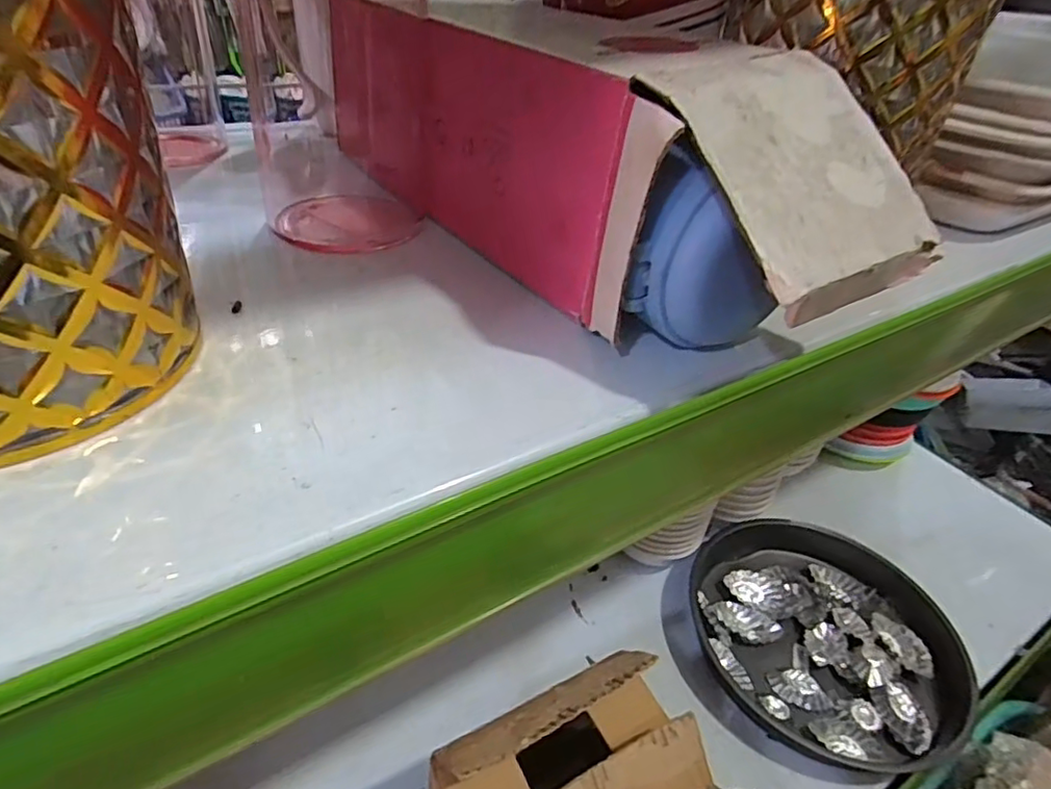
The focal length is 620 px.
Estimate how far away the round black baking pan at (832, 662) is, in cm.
51.9
